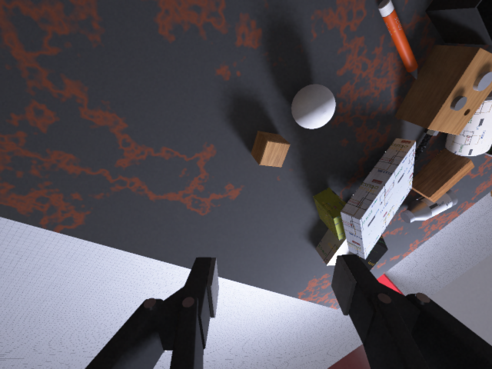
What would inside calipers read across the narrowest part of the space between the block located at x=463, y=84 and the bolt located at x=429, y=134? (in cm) Approximately 0.8cm.
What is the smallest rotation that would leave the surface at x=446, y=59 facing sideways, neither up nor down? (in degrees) Approximately 0 deg.
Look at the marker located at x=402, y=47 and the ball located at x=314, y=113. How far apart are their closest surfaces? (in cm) Approximately 11.2cm.
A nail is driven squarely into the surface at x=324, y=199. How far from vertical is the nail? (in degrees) Approximately 90 deg.
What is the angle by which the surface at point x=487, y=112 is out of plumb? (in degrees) Approximately 50 deg.
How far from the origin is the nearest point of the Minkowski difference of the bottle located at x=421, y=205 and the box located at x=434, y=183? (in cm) Approximately 3.1cm.
